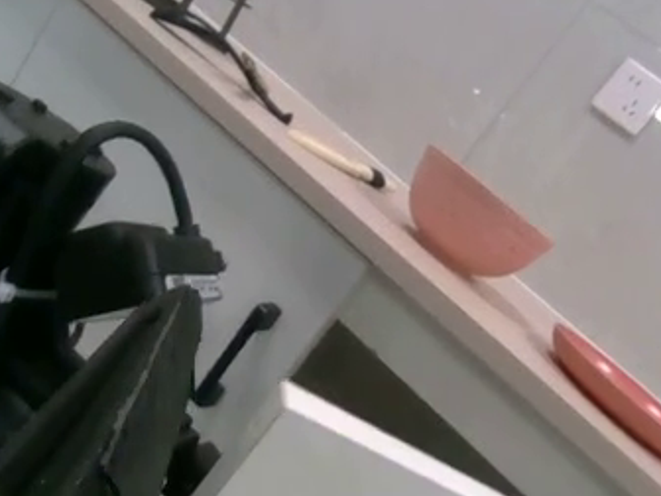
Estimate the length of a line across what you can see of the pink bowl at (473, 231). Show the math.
True size ≈ 12.2 cm
Endpoints: (414, 182), (518, 269)
Size in the image = √((518 - 414)² + (269 - 182)²) = 136 px
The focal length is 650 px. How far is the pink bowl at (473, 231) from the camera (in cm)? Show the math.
Distance = focal length · true size / size in the image = 650 · 12.2 / 136 = 58.3 cm
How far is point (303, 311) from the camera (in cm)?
50.2
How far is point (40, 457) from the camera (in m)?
0.08
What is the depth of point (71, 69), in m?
0.58
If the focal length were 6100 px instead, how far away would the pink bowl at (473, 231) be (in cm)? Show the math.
Distance = focal length · true size / size in the image = 6100 · 12.2 / 136 = 547.2 cm
